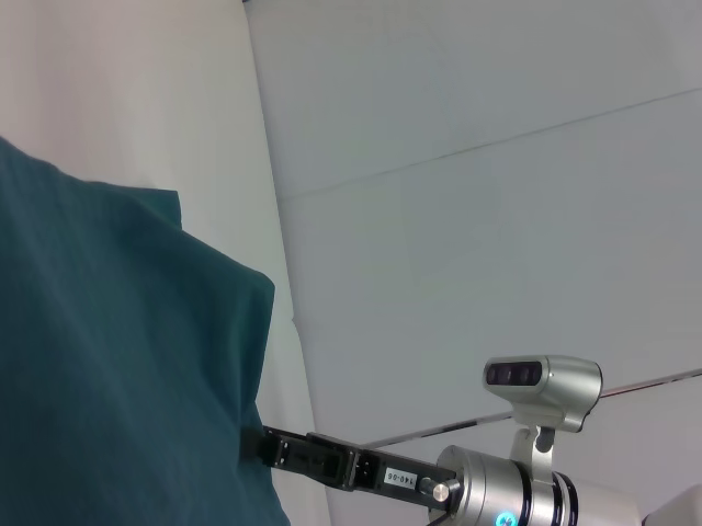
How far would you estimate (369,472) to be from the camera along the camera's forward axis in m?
0.419

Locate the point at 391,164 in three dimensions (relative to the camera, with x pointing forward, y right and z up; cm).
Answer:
(96.5, 6.9, 14.9)

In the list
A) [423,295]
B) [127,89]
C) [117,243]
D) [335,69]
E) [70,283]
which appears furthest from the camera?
[335,69]

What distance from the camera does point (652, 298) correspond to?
0.810 meters

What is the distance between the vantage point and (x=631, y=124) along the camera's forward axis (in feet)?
2.929

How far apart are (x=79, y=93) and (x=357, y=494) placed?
1.933 ft

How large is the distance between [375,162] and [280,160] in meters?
0.148

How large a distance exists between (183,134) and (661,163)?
61.3 cm

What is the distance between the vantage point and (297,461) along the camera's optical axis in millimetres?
423

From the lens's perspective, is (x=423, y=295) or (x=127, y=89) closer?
(x=127, y=89)

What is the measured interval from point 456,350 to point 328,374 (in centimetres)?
16.9

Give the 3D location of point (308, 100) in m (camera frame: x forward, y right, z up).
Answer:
(1.036, -0.054, 0.260)

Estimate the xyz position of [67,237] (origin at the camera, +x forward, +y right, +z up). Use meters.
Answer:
(0.327, -0.134, 0.015)

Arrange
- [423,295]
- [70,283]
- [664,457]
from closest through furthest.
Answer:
[70,283] < [664,457] < [423,295]

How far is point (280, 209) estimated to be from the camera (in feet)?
3.219

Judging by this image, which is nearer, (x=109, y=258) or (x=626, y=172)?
(x=109, y=258)

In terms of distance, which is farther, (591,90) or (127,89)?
(591,90)

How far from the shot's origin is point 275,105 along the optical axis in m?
1.047

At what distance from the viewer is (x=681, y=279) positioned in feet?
2.655

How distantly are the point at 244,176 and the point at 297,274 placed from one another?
0.188 metres

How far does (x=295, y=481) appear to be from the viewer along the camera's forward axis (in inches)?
26.98

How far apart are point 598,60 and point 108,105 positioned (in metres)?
0.734

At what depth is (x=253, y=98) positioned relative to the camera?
1000mm
